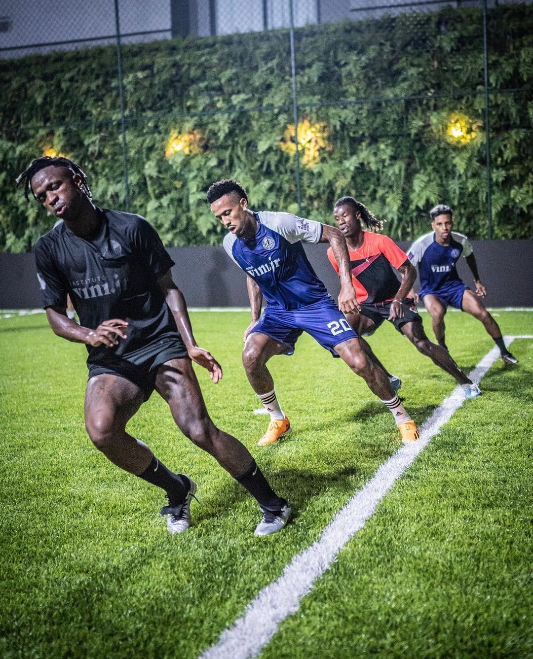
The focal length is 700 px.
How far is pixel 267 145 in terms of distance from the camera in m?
16.6

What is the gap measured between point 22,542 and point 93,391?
0.88 meters

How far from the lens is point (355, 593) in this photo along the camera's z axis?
2916 millimetres

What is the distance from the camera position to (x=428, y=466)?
179 inches

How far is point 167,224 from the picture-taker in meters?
17.4

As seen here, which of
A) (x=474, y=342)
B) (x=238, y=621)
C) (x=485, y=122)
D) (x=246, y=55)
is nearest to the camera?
(x=238, y=621)

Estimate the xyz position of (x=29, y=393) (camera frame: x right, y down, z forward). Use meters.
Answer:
(-2.54, 0.68, 7.54)

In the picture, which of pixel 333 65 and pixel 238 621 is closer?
pixel 238 621

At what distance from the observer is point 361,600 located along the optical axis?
2.85 meters

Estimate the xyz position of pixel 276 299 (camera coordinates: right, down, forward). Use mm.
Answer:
(74, -230, 5371)

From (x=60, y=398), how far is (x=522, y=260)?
9.77 metres

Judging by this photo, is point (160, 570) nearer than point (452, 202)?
Yes

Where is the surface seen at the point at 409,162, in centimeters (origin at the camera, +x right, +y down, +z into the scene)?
(322, -378, 1587)

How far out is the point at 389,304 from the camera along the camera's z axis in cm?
660

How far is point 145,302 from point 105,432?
714 mm

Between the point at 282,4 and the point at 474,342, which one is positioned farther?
the point at 282,4

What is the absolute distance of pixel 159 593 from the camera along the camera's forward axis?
3.01 meters

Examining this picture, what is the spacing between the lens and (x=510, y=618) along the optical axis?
2.67 m

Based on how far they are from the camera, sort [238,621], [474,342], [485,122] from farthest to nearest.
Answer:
[485,122], [474,342], [238,621]

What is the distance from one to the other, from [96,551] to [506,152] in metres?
13.8

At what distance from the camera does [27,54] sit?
19.1 m

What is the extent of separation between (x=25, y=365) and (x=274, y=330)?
5.09 metres

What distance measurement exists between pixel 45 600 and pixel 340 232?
3233 millimetres
